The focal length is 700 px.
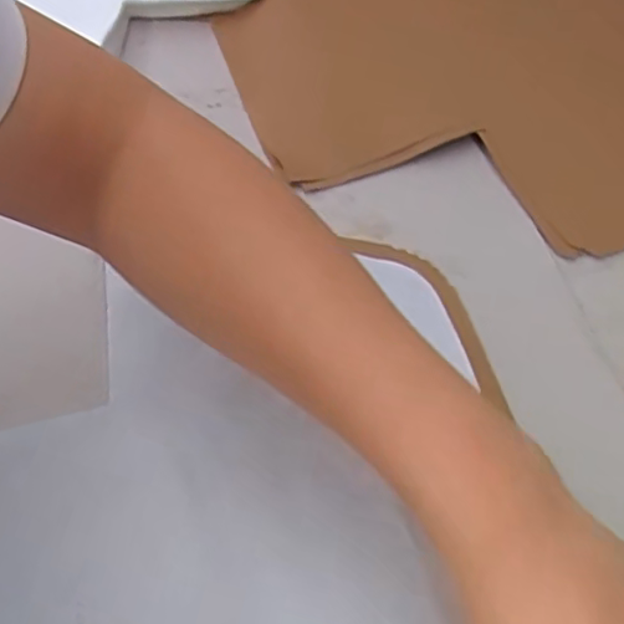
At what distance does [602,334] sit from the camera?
0.36 m

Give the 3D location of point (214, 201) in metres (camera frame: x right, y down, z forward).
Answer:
(-0.037, -0.042, 0.262)

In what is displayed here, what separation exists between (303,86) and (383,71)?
72 mm

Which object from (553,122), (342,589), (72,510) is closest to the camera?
(342,589)

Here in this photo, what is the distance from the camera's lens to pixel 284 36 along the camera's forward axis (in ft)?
1.87

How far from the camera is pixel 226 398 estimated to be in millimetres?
348

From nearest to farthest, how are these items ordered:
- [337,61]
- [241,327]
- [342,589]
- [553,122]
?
[241,327] < [342,589] < [337,61] < [553,122]

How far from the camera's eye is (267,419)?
0.34 metres

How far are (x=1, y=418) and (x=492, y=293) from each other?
261 mm

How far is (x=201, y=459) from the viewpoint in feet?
1.11

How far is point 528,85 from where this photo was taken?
26.57 inches

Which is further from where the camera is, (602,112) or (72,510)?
(602,112)

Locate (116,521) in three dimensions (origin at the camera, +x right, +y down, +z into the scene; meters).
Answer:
(-0.089, 0.094, 0.327)

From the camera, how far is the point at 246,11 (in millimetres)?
553

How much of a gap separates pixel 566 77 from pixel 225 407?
0.48 meters

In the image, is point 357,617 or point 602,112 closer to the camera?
point 357,617

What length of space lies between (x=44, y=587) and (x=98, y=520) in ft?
0.11

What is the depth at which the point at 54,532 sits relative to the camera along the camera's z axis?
12.75 inches

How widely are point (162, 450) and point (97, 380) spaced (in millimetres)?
53

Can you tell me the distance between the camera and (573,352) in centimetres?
35.6

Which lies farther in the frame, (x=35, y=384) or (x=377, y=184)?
(x=377, y=184)

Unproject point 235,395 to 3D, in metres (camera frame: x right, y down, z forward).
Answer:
(-0.037, 0.040, 0.348)
